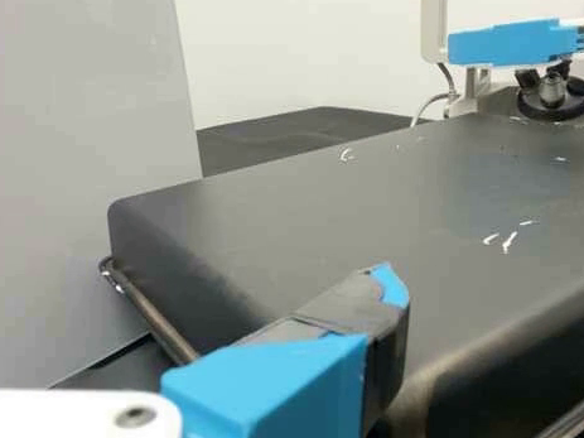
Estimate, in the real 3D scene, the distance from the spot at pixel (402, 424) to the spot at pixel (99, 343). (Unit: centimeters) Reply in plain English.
It comes to 31.1 cm.
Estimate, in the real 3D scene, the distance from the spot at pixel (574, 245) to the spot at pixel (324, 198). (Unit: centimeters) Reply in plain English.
It comes to 14.3 cm.
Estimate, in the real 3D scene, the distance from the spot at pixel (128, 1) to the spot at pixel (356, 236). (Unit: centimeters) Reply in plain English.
It comes to 24.1 cm.
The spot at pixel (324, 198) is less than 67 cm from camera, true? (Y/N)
Y
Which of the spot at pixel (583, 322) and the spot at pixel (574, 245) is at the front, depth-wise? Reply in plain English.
The spot at pixel (583, 322) is closer to the camera.
